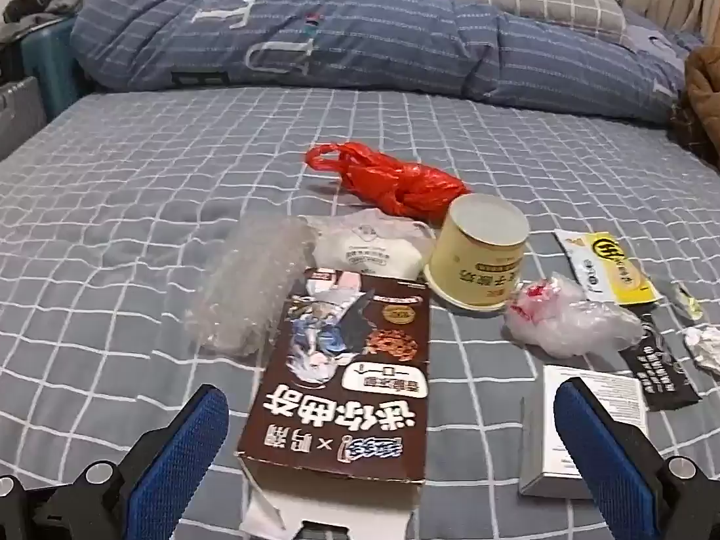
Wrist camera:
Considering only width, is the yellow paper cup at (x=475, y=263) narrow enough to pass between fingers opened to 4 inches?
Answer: yes
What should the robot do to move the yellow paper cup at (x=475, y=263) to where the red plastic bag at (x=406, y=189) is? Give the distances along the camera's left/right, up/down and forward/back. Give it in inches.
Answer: 1.9 inches left, 3.0 inches up, 3.6 inches forward
